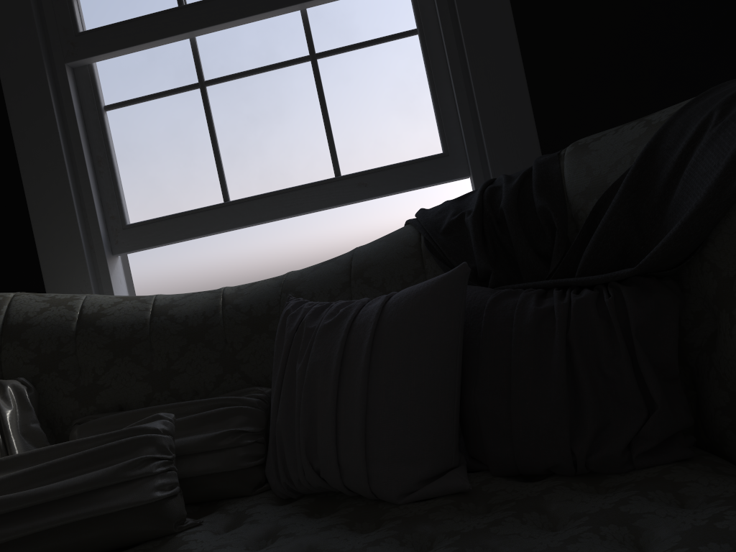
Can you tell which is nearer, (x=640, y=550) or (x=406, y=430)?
(x=640, y=550)

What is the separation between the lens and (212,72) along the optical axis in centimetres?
237

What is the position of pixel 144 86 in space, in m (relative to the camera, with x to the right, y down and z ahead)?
(-0.84, -0.76, 2.40)

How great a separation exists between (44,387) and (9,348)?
0.51ft

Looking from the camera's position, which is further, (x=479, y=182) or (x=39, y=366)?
(x=479, y=182)

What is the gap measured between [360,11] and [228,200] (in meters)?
0.84

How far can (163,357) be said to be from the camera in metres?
1.73

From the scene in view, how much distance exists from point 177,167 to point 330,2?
0.82m

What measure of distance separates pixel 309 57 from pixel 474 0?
614 mm

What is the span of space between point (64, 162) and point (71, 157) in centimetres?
6

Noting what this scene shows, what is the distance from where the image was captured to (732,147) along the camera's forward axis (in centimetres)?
110

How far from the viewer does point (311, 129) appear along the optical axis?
7.69 feet

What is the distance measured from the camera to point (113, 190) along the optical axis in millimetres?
2394

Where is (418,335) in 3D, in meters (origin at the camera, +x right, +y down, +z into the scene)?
(0.10, 0.09, 1.29)

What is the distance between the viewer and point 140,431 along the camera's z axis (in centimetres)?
140

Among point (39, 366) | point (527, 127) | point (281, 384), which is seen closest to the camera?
point (281, 384)

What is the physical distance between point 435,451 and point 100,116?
74.0 inches

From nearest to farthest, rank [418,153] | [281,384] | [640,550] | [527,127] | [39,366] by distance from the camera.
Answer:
[640,550]
[281,384]
[39,366]
[527,127]
[418,153]

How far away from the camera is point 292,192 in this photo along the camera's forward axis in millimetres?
2329

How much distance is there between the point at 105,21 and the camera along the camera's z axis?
235cm

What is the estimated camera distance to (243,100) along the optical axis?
93.1 inches

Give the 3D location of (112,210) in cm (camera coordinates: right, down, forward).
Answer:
(-96, -30, 240)

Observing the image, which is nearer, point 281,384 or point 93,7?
point 281,384
